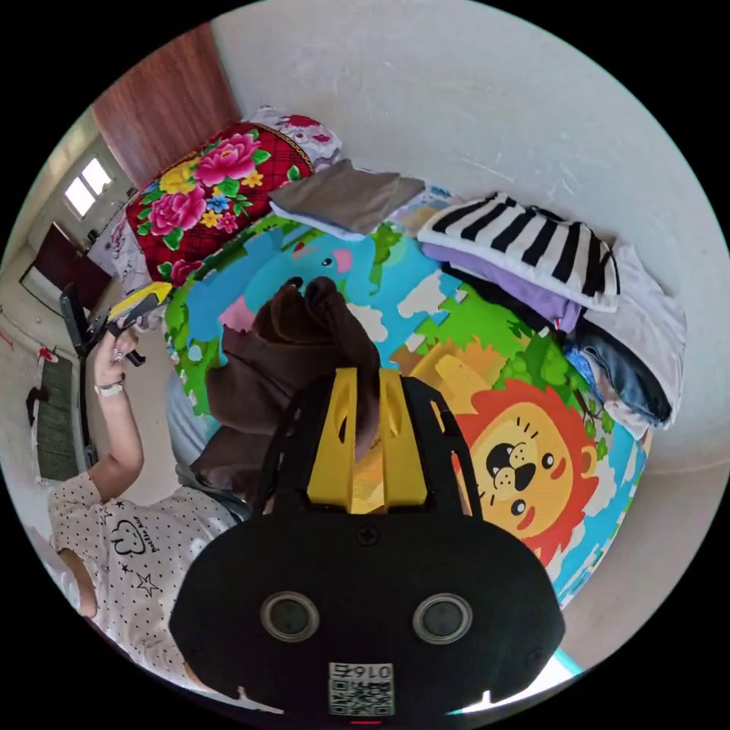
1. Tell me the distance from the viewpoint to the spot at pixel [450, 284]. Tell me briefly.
0.411 m, roughly.
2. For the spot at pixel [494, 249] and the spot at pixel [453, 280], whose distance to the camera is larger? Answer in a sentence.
It would be the spot at pixel [453, 280].
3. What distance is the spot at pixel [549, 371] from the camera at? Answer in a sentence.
I'd say 0.327 m.
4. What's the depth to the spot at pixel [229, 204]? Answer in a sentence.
The camera is 0.461 m from the spot at pixel [229, 204].
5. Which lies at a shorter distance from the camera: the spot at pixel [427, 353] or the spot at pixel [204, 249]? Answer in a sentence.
The spot at pixel [427, 353] is closer.
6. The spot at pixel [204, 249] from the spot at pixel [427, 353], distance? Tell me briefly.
About 0.696 m apart.
